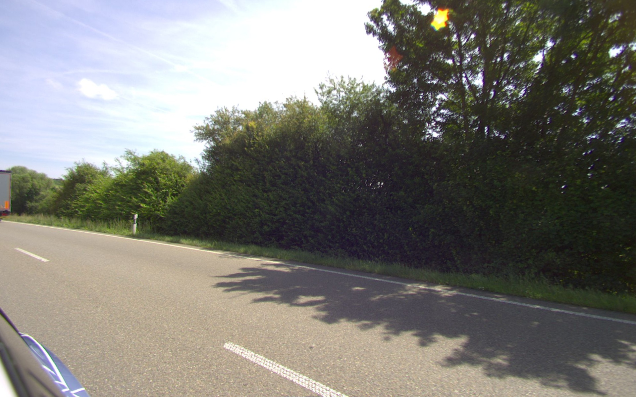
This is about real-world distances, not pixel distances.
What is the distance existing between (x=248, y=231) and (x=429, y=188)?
6.90 m

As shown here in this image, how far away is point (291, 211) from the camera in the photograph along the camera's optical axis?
1162 cm

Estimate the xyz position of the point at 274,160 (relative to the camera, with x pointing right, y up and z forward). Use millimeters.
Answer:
(-1495, 1371, 12745)

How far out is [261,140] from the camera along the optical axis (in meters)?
13.0

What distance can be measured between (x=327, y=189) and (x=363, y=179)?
4.14 ft

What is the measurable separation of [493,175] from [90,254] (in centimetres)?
1119

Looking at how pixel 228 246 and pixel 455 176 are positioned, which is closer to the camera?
pixel 455 176

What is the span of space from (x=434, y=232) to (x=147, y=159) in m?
18.6

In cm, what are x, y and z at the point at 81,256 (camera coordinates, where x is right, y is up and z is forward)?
(-646, -162, 923)

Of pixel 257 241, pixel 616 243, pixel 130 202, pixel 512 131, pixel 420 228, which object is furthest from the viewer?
pixel 130 202

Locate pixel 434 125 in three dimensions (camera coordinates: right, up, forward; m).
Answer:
(3.56, 2.06, 9.70)

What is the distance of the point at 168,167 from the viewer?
64.8 ft

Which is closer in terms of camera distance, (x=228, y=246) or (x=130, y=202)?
(x=228, y=246)

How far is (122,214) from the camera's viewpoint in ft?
62.5

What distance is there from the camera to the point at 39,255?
9.69 metres

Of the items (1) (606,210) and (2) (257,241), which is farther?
(2) (257,241)

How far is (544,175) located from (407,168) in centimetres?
329

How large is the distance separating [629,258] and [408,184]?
4804 mm

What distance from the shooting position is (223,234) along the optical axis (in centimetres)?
1362

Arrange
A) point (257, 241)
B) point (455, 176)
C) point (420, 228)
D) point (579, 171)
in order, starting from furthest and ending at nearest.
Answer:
point (257, 241) > point (420, 228) > point (455, 176) > point (579, 171)

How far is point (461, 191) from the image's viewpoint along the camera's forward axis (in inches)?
321

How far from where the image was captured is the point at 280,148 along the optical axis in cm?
1295

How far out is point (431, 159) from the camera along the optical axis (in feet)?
29.9
